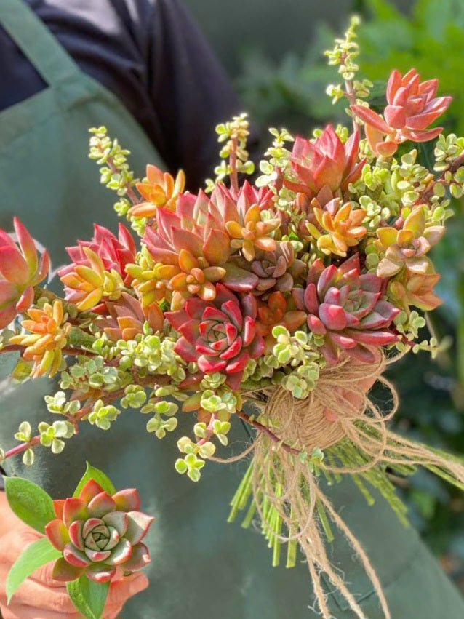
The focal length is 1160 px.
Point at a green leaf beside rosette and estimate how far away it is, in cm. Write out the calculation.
Position in the image: (30, 564)
Opposite edges: (6, 591), (50, 543)
Span in pixels = sqrt((50 - 6)^2 + (591 - 543)^2) = 65 px
Actual span: about 4.8 cm
Distance from the camera = focal length * actual span / span in pixels = 1160 * 4.8 / 65 = 85.7 cm
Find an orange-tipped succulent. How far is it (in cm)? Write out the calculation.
Position in the image: (404, 113)
Opposite edges: (369, 142), (438, 85)
Span in pixels = sqrt((438 - 369)^2 + (142 - 85)^2) = 89 px
Actual span: about 6.6 cm
Distance from the camera = focal length * actual span / span in pixels = 1160 * 6.6 / 89 = 86.0 cm
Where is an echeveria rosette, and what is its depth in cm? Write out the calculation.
Position in the image: (346, 310)
Opposite edges: (313, 264), (374, 360)
Span in pixels = sqrt((374 - 313)^2 + (360 - 264)^2) = 114 px
Actual span: about 8.1 cm
Distance from the camera = focal length * actual span / span in pixels = 1160 * 8.1 / 114 = 82.4 cm
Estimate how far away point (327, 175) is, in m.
0.853
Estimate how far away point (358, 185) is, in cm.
86.6
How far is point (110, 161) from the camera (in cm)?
96.7
